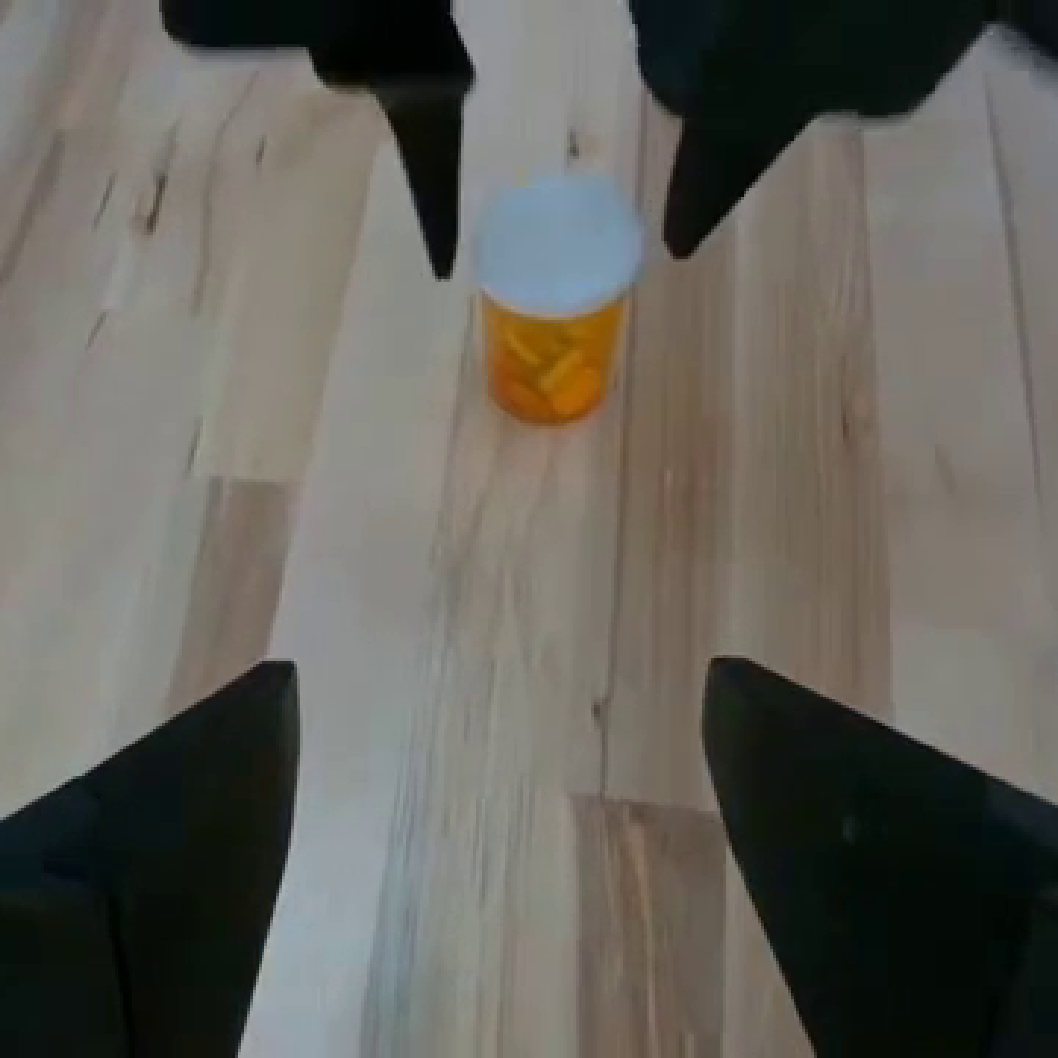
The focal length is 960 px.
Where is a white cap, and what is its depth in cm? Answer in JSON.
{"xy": [556, 233], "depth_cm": 25.0}
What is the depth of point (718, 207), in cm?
23.8
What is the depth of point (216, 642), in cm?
28.1
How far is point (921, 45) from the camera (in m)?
0.14
